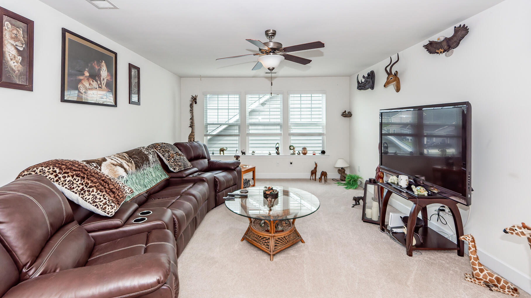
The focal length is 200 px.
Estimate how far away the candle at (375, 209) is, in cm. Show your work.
Opposite edges: (375, 201), (375, 221)
Physical size ≈ 29.4 cm
Apparent size = 221 − 201 = 20 px
Distance = focal length × physical size / apparent size = 200 × 29.4 / 20 = 294.0 cm
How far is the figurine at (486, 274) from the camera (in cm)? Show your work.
Opposite edges: (464, 234), (517, 297)
Physical size ≈ 69.4 cm
Apparent size = √((517 − 464)² + (297 − 234)²) = 82 px
Distance = focal length × physical size / apparent size = 200 × 69.4 / 82 = 169.3 cm
